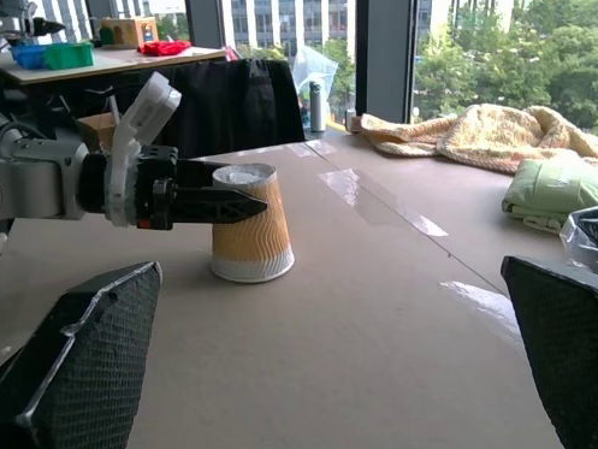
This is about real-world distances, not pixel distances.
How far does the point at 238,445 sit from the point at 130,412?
206mm

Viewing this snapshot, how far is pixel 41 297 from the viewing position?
0.41 meters

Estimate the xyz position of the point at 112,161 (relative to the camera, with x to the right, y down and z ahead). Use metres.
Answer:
(-0.136, -0.046, 0.342)

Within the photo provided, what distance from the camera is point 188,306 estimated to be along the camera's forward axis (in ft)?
1.26

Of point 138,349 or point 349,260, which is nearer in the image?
point 138,349

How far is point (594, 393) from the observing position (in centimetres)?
7.2

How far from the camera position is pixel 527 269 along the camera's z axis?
93 mm

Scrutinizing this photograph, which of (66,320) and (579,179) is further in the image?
(579,179)

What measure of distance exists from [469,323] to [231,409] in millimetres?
176

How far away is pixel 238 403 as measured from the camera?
0.29m

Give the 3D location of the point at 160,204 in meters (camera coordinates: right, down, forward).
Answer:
(-0.103, -0.015, 0.349)

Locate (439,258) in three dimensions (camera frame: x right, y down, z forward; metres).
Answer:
(0.124, 0.030, 0.421)

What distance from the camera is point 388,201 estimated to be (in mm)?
533

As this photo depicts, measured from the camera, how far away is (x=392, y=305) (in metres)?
0.37

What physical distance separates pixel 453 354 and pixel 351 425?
0.09 meters

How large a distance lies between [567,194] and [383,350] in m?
0.24

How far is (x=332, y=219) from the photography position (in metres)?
0.50

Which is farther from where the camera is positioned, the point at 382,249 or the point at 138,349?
the point at 382,249

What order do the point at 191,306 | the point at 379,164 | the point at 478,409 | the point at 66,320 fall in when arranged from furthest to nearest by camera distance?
the point at 379,164 → the point at 191,306 → the point at 478,409 → the point at 66,320

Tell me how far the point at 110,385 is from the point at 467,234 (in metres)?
0.43

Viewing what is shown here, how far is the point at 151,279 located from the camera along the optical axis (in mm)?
96

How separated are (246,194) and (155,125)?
0.08 metres

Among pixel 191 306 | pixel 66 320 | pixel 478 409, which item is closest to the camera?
pixel 66 320
